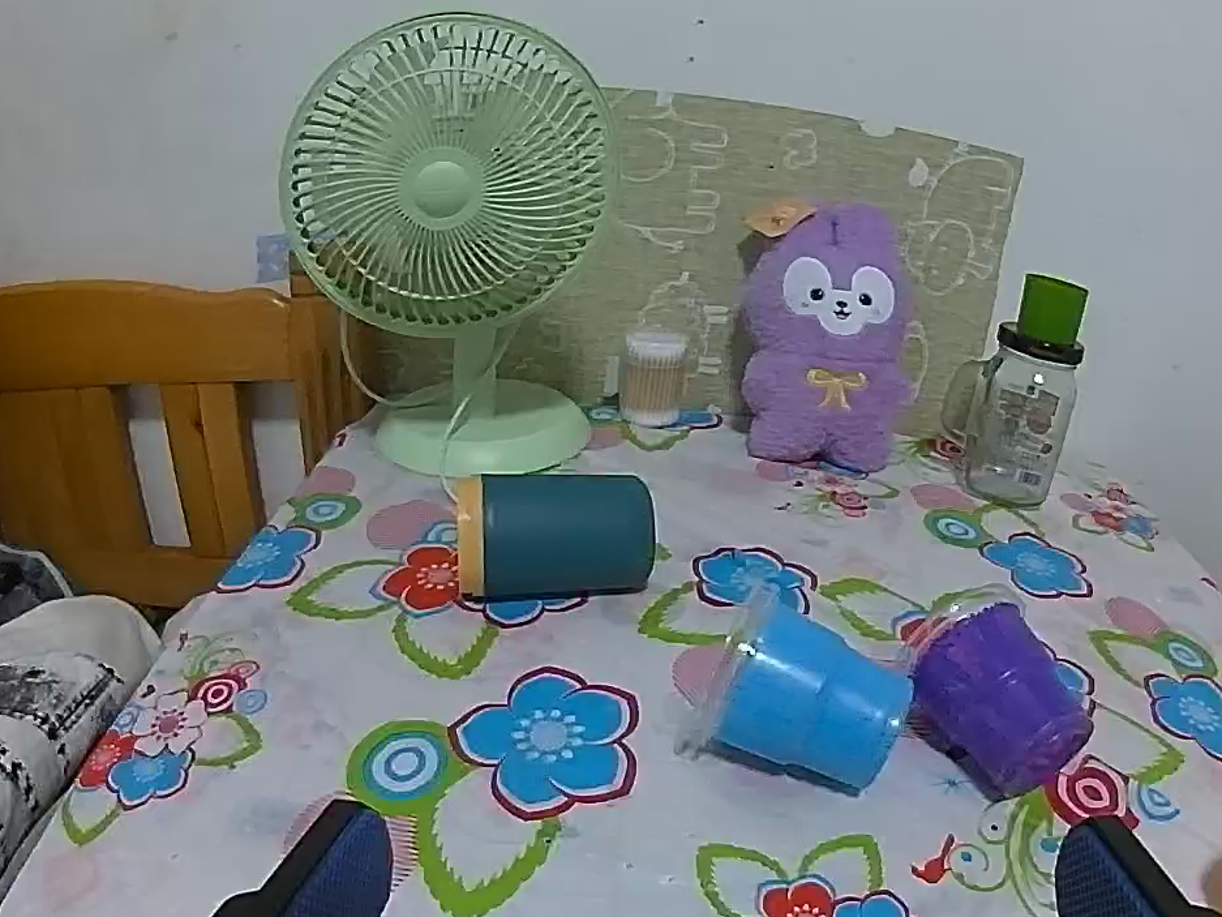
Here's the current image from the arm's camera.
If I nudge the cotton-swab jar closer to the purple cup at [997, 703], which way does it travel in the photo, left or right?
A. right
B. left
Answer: A
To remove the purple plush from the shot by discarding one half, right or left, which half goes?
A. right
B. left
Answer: A
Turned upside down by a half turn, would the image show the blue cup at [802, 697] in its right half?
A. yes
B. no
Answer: B
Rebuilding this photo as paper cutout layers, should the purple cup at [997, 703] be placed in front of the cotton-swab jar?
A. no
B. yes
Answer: B
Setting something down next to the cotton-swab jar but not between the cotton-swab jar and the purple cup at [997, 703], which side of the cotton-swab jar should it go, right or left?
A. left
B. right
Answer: A
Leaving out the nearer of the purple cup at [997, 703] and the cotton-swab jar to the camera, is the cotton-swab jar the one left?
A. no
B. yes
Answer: B
